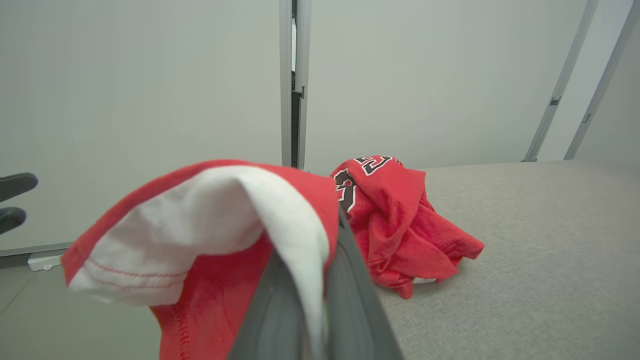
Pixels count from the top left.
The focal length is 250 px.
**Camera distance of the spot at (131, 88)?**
22.2 inches.

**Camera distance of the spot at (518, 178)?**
20.5 inches.

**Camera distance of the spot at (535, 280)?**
10.7 inches.

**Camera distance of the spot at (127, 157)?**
24.7 inches.

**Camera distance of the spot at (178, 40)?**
21.6 inches.

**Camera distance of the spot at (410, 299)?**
10.0 inches.

